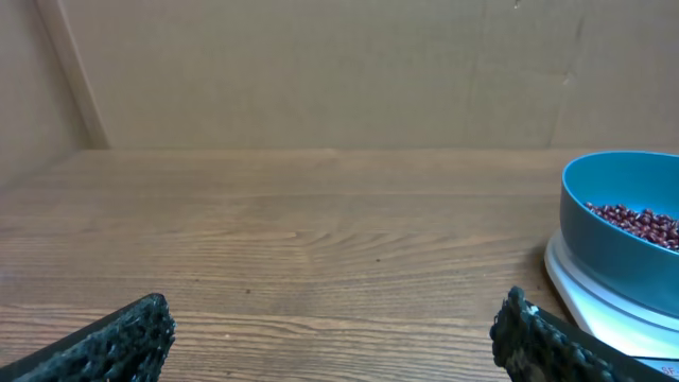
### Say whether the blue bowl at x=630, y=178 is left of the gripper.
No

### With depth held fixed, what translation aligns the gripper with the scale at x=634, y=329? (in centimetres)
Right by 21.6 cm / down by 12.9 cm

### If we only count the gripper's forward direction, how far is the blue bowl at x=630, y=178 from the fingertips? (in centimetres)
Around 23.3 cm

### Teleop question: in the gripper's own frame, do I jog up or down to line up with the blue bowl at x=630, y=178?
Down

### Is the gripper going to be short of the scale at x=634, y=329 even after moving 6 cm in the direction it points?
Yes

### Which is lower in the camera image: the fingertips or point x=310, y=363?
Point x=310, y=363

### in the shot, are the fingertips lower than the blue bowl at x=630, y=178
Yes

